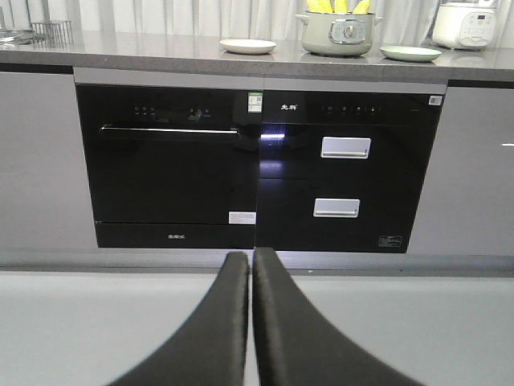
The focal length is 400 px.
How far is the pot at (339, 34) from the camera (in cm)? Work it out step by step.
Actual size ≈ 22.9 cm
Edge pixels: (302, 33), (373, 35)
Size in pixels = √((373 − 302)² + (35 − 33)²) = 71 px
Distance = focal length × actual size ÷ size in pixels = 400 × 22.9 ÷ 71 = 129.0 cm
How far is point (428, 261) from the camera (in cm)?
156.0
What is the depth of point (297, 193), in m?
1.409
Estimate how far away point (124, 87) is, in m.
1.228
